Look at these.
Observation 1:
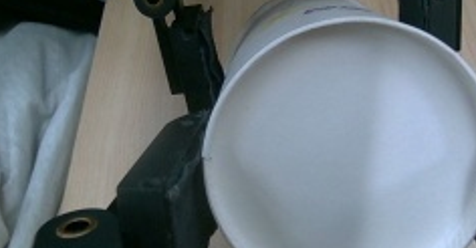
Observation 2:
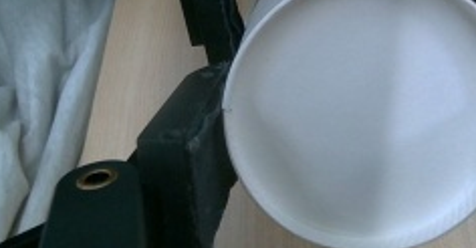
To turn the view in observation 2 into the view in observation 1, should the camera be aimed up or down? up
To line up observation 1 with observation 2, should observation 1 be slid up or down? up
